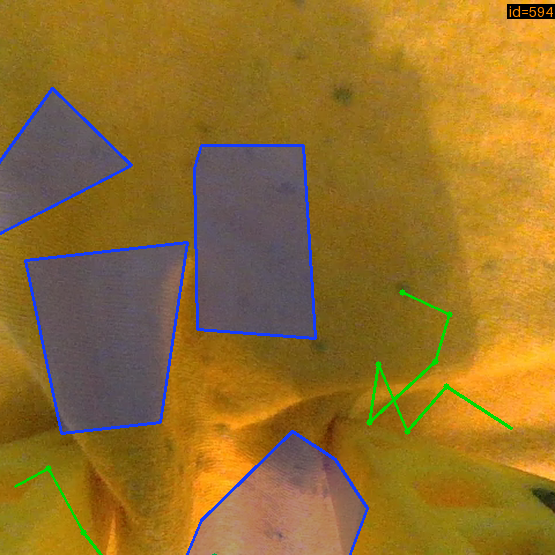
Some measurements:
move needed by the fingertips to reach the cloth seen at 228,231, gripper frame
Right by 0.1 centimeters, up by 4.4 centimeters and forward by 0.7 centimeters
